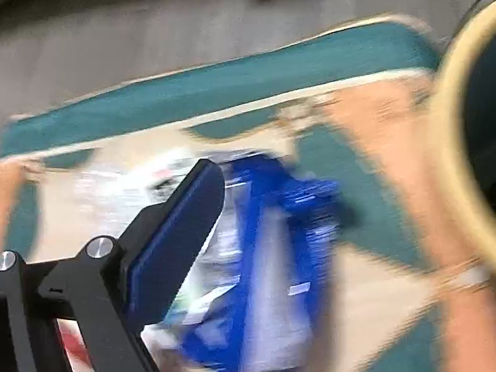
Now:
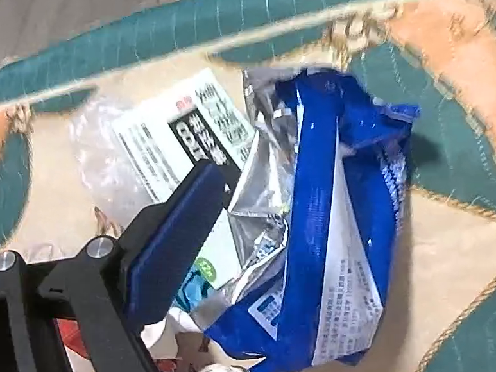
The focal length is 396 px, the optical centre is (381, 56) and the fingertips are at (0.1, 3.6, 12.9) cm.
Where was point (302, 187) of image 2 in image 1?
[249, 242]
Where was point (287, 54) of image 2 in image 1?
[244, 133]
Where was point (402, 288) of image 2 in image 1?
[330, 324]
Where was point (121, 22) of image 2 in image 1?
[116, 92]
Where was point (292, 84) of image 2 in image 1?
[243, 162]
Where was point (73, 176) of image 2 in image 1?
[79, 224]
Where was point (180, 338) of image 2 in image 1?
[162, 353]
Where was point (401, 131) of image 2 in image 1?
[324, 201]
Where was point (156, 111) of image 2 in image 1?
[144, 176]
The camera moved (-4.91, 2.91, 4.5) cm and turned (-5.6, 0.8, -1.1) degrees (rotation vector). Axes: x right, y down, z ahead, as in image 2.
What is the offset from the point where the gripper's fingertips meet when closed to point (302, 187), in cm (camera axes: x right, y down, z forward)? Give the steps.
Match in image 1: (249, 242)
Lens distortion: too large to triangulate
Depth ~ 15.4 cm
Right of the camera ~ -3.3 cm
Down from the camera ~ 5.4 cm
From the fingertips = (right, down, depth) - fingertips = (-3.3, 5.4, 15.4) - (0.1, 3.6, 12.9) = (-3.4, 1.8, 2.5) cm
Between the fingers? no
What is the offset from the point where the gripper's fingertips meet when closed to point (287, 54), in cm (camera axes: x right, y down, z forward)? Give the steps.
Match in image 1: (244, 133)
Lens distortion: too large to triangulate
Depth ~ 25.0 cm
Right of the camera ~ -6.1 cm
Down from the camera ~ -0.2 cm
From the fingertips = (right, down, depth) - fingertips = (-6.1, -0.2, 25.0) - (0.1, 3.6, 12.9) = (-6.2, -3.8, 12.1) cm
Between the fingers? no
